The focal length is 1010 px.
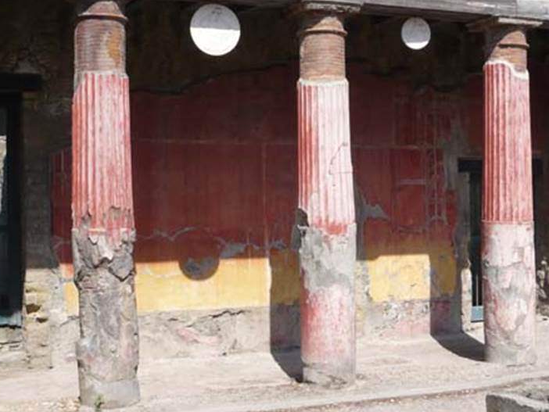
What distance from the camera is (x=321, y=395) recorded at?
296 inches

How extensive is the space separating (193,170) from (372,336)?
2513 mm

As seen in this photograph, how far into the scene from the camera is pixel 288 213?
9.80m

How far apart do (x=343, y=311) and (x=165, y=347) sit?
202 centimetres

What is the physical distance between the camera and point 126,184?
24.1ft

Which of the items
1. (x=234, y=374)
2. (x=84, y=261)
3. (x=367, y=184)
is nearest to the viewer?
(x=84, y=261)

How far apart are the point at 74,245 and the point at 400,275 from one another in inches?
163

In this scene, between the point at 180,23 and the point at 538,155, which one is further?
the point at 538,155

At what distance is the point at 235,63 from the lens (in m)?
9.59

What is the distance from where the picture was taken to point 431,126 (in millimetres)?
10604

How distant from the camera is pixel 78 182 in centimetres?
727

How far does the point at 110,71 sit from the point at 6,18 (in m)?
1.99

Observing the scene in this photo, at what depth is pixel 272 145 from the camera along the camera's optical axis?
9740 mm

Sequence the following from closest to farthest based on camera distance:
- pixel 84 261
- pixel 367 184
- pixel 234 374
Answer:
pixel 84 261
pixel 234 374
pixel 367 184

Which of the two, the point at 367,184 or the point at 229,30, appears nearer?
the point at 229,30

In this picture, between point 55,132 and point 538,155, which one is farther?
point 538,155

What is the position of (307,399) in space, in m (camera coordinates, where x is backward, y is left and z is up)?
(-7.38, -0.24, -1.41)

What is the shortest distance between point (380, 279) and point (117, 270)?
374cm

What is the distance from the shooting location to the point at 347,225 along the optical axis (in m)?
7.98

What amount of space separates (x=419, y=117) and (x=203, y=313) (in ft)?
10.3

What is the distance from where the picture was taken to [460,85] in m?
10.8

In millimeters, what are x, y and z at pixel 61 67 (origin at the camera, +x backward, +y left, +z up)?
(-8884, 1868, 1214)

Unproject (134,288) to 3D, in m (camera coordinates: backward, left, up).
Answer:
(-7.39, 1.02, -0.60)
